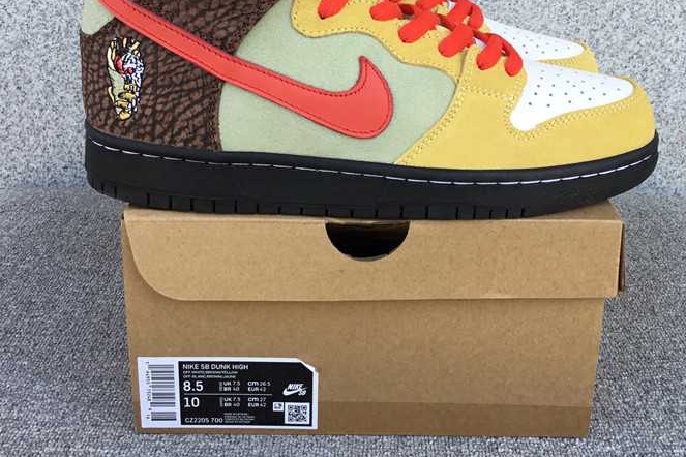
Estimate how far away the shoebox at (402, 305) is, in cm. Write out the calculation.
Opposite edges: (123, 293), (625, 289)
Physical size ≈ 34.8 cm
Apparent size = √((625 − 123)² + (293 − 289)²) = 502 px
Focal length ≈ 830 px
Distance = focal length × physical size ÷ apparent size = 830 × 34.8 ÷ 502 = 57.5 cm
